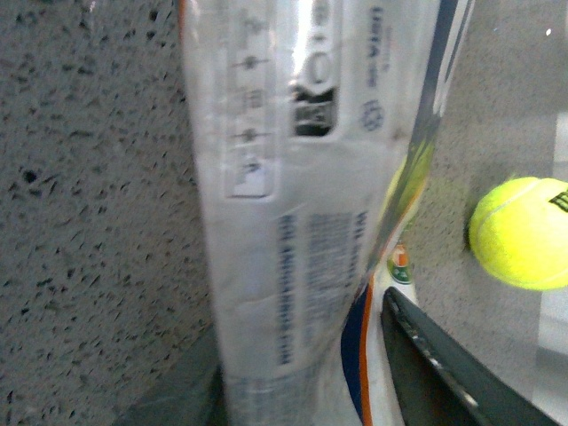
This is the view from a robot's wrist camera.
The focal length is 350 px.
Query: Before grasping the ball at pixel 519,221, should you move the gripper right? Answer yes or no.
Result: Yes
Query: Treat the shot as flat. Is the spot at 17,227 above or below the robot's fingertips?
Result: Above
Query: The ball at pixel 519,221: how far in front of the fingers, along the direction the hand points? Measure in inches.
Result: Roughly 3.4 in
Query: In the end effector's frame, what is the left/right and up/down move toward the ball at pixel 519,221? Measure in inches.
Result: 4.7 in to the right / 1.0 in down
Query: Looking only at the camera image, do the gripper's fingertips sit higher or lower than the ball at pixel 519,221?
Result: Lower
